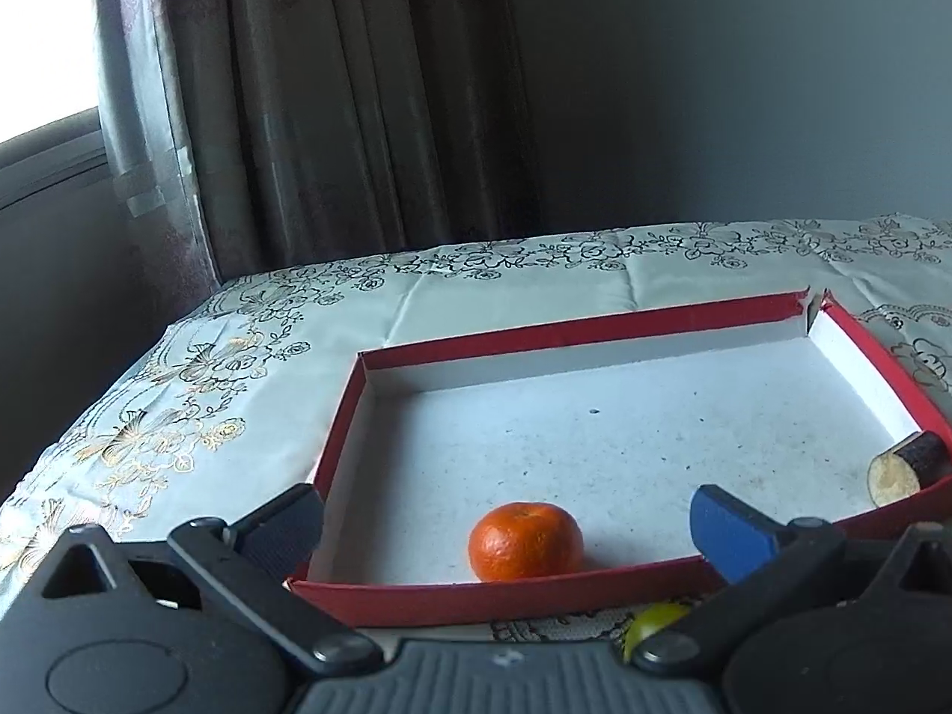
What's the span of the orange at pixel (525, 539) along its longest direction?
=> 0.044 metres
